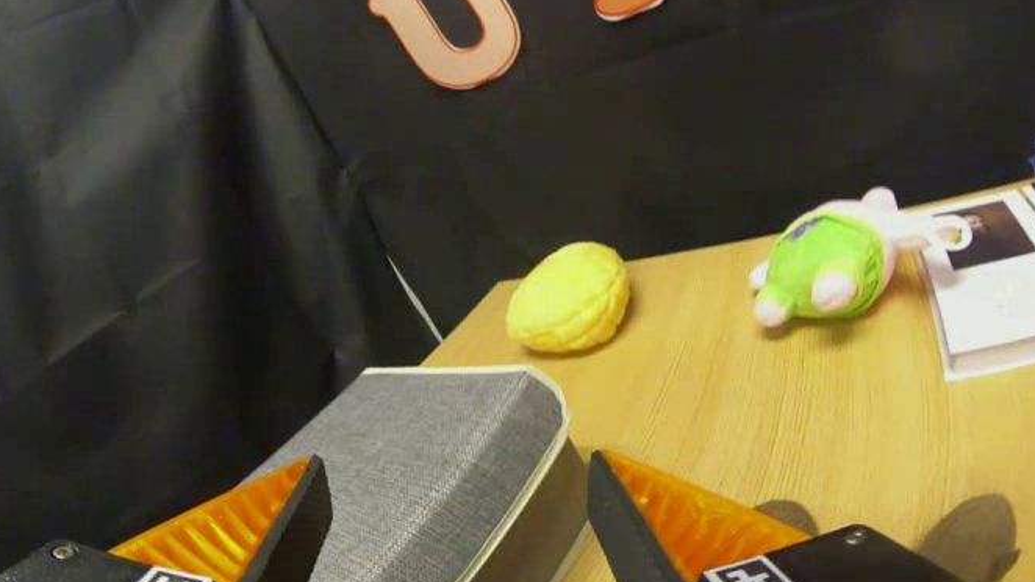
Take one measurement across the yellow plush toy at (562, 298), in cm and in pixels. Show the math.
Real size ≈ 14.2 cm
Edges: (512, 298), (627, 298)
Apparent size = 627 - 512 = 115 px
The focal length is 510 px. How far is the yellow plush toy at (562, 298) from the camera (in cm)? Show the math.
Distance = focal length · real size / apparent size = 510 · 14.2 / 115 = 63.0 cm
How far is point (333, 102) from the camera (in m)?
1.150
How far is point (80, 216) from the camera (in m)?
0.848
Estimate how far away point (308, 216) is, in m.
1.102
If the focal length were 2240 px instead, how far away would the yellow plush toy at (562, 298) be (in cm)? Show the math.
Distance = focal length · real size / apparent size = 2240 · 14.2 / 115 = 276.6 cm
